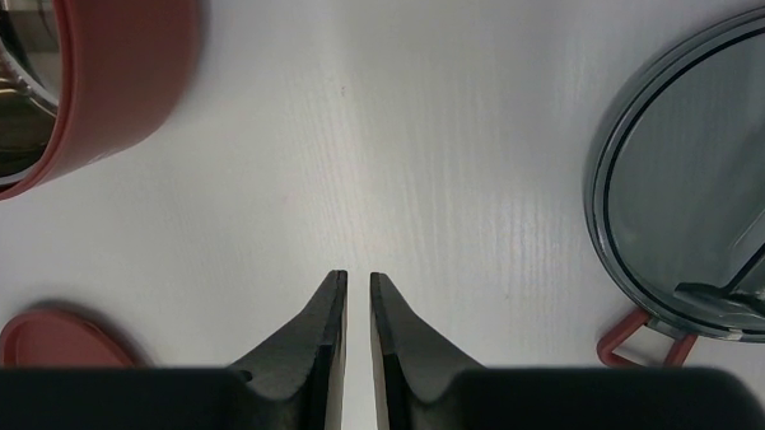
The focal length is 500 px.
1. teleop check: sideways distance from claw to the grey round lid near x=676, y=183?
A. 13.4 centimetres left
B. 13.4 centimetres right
B
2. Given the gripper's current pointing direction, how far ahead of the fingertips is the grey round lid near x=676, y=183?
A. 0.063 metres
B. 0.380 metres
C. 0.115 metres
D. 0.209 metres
A
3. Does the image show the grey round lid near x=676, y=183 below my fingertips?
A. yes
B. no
B
